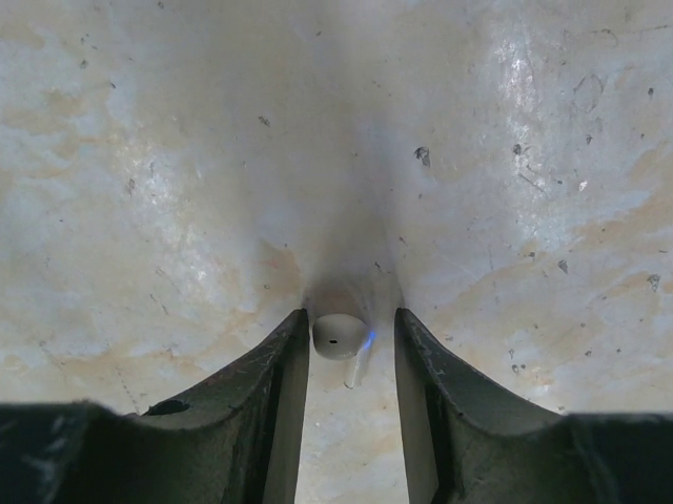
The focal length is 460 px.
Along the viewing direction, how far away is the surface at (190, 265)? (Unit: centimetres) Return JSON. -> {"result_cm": 14.7}
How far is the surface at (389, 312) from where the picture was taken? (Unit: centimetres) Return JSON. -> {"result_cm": 14.9}
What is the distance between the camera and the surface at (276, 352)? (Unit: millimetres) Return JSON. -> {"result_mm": 103}
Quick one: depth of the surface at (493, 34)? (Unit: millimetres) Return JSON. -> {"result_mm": 110}
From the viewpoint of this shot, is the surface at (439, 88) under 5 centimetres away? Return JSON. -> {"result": false}
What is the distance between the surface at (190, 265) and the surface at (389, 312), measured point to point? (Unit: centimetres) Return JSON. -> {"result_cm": 6.5}
